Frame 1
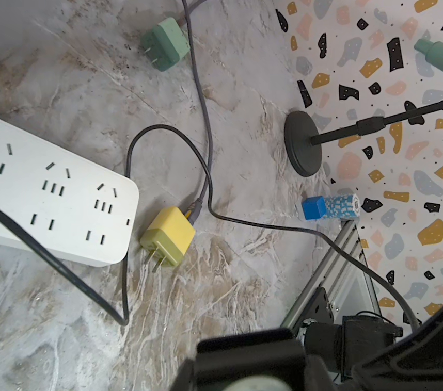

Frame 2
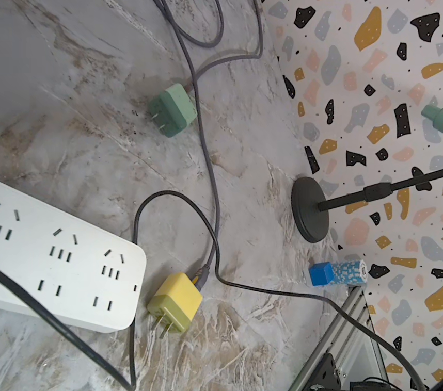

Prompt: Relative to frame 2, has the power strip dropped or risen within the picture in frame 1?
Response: risen

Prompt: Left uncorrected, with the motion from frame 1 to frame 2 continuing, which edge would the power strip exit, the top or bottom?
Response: bottom

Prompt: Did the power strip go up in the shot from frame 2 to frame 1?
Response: yes

